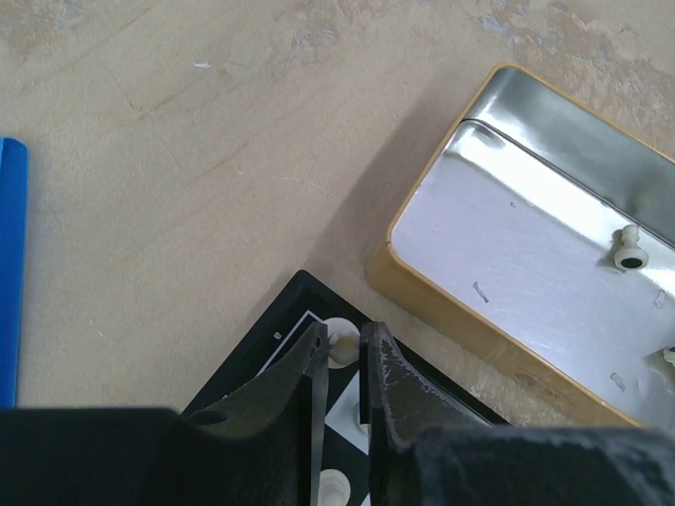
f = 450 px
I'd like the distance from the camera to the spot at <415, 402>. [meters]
0.081

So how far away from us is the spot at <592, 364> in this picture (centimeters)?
21.5

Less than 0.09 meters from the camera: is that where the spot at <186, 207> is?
No.

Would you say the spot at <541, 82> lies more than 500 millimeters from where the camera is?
No.

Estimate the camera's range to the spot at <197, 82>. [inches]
9.5

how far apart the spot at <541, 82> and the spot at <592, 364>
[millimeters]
139

